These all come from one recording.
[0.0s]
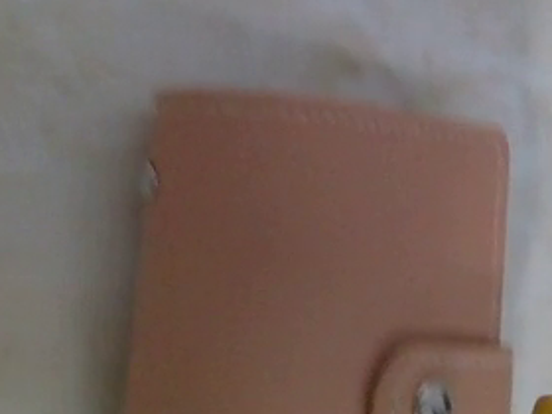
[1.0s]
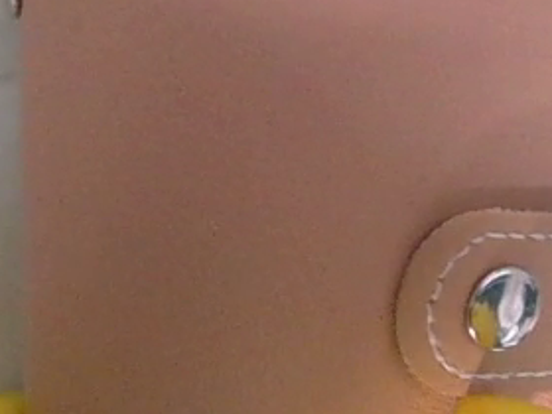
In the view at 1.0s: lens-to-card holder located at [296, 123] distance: 7.6 centimeters
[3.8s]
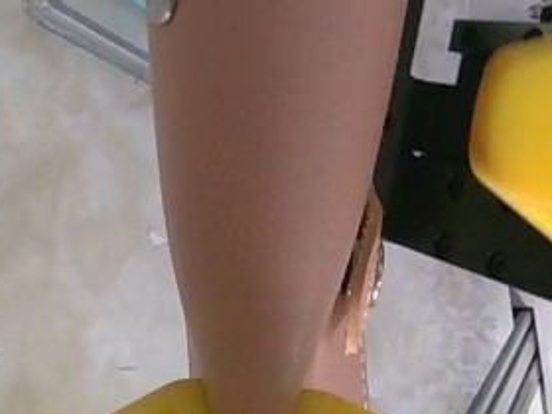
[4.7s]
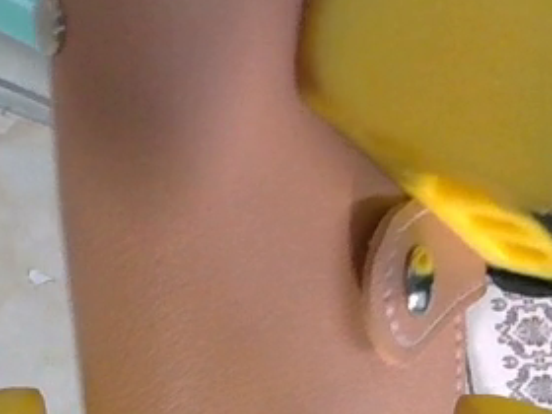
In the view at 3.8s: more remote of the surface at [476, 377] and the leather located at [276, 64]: the surface at [476, 377]
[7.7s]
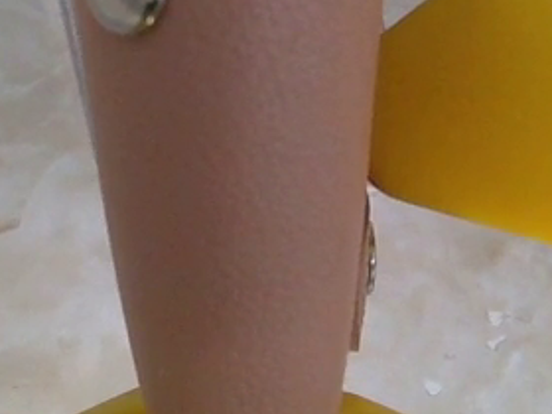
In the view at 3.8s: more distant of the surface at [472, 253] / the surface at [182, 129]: the surface at [472, 253]
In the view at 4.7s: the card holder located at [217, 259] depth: 8.7 centimeters
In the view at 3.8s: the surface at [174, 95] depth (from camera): 7.9 centimeters
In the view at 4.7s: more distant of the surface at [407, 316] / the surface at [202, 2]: the surface at [407, 316]
